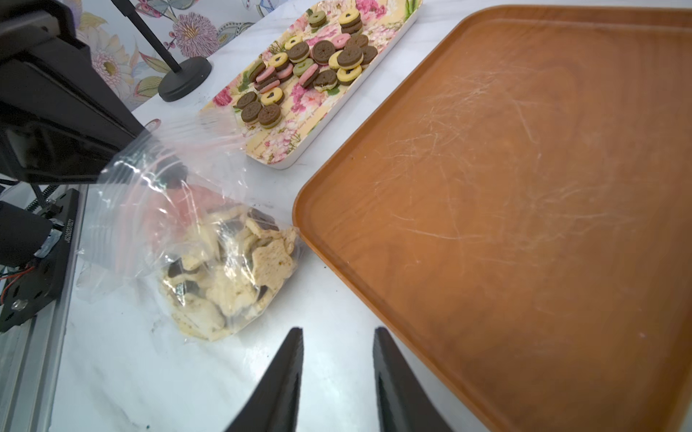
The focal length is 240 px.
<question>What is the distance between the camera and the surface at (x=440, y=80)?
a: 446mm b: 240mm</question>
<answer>b</answer>
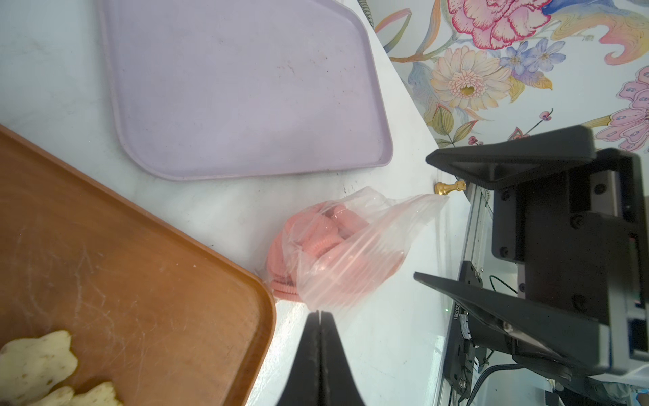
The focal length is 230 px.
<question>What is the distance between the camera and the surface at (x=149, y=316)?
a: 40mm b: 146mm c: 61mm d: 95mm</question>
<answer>b</answer>
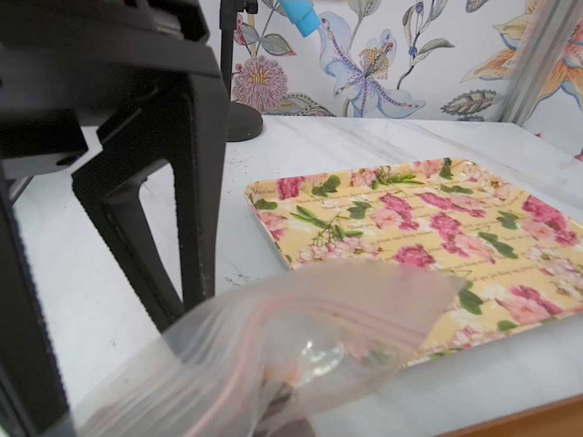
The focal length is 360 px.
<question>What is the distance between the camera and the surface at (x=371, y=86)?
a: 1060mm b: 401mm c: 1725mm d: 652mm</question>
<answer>d</answer>
